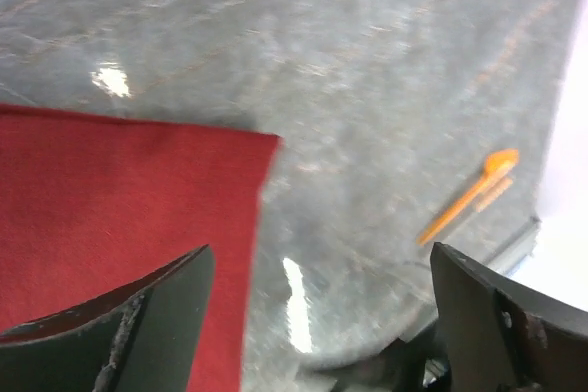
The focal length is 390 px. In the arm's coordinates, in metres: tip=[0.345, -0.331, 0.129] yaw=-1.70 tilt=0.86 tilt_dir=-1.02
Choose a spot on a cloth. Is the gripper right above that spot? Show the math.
Cloth: at (107, 198)
Where the gripper would land: (200, 189)
Error right in the picture: about -0.047 m
Error up in the picture: about 0.007 m, ignoring height (the point only appears below the landing spot because of the viewpoint)
Picture right, in the arm's axes = (cos(yaw), sin(yaw)) = (cos(-1.70), sin(-1.70)) = (-0.129, -0.992)
Picture up, in the arm's axes = (-sin(yaw), cos(yaw)) = (0.992, -0.129)
Move = error right * picture right + error up * picture up = -0.047 * (-0.129, -0.992) + 0.007 * (0.992, -0.129) = (0.013, 0.046) m
New position = tip + move = (0.345, -0.331) + (0.013, 0.046) = (0.358, -0.285) m
Length of the move = sqrt(0.013^2 + 0.046^2) = 0.048 m
Lined up (within 0.02 m)? 0.048 >= 0.02, so no
